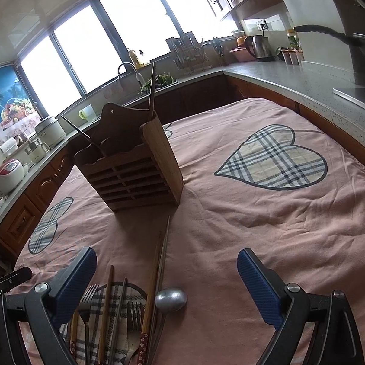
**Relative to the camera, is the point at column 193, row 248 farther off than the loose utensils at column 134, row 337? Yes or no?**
Yes.

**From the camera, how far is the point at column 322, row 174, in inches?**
Approximately 9in.

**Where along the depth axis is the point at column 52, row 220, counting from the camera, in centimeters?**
Approximately 43cm.

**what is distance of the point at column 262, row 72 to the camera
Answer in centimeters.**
Approximately 72cm.

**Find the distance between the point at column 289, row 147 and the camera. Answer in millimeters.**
Approximately 297mm.

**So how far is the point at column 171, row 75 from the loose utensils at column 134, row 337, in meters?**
Approximately 1.91m.

